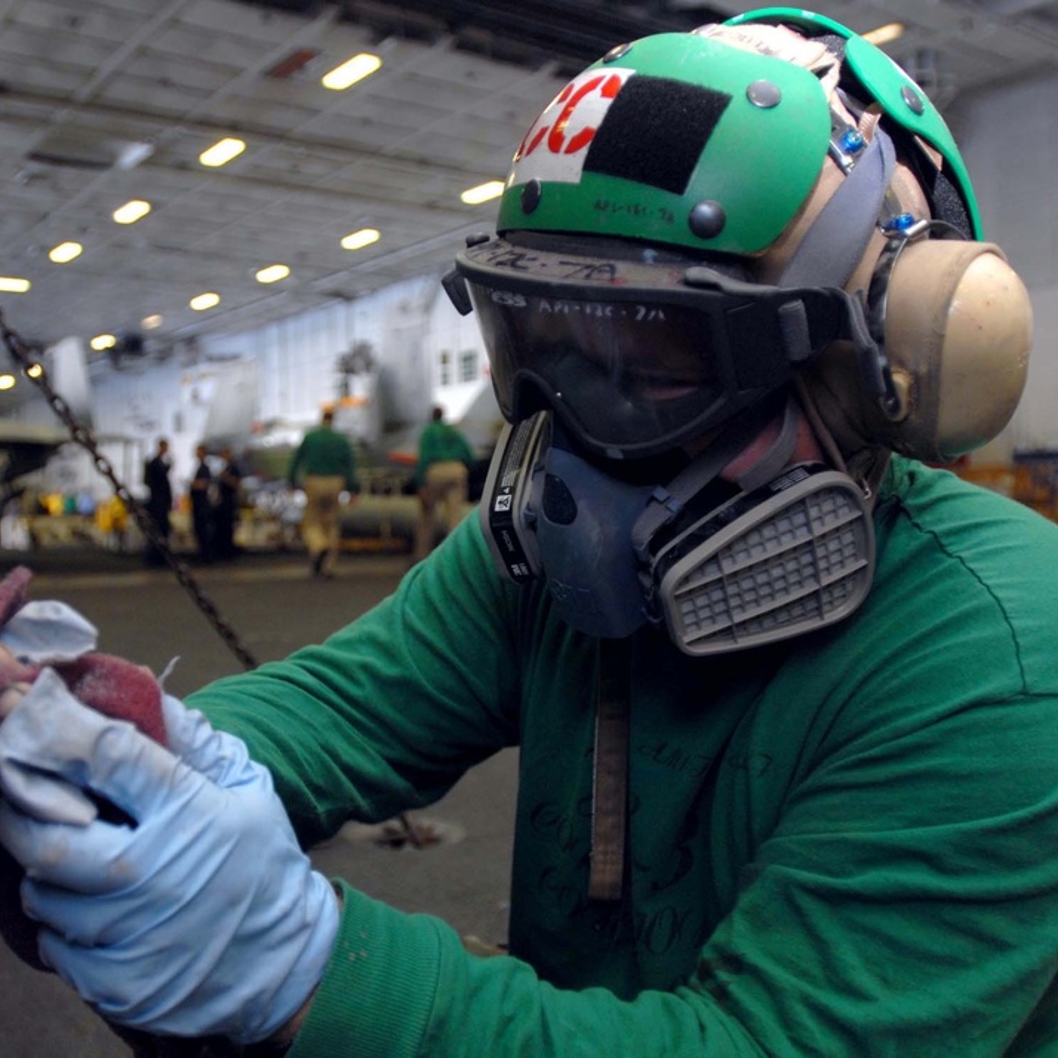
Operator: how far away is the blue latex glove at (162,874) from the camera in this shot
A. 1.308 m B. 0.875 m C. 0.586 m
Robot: C.
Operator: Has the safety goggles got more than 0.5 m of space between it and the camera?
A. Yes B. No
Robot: A.
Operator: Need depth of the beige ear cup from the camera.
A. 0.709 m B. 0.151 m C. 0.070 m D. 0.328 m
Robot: A.
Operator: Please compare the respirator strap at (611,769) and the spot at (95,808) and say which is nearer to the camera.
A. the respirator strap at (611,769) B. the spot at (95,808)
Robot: B.
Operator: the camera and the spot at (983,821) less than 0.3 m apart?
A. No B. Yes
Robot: A.
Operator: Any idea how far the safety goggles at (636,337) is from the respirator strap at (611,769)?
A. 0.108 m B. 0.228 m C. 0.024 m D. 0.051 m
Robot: B.
